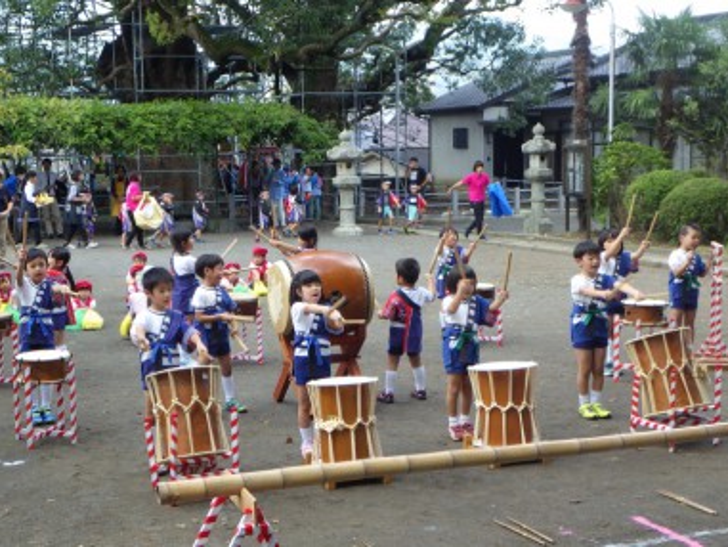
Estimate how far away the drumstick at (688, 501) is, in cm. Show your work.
Edges: (658, 490), (717, 513)
Real size: about 40.0 cm
Apparent size = sqrt((717 - 658)^2 + (513 - 490)^2) = 63 px
Focal length: about 1150 px
Depth = focal length * real size / apparent size = 1150 * 40.0 / 63 = 730.2 cm
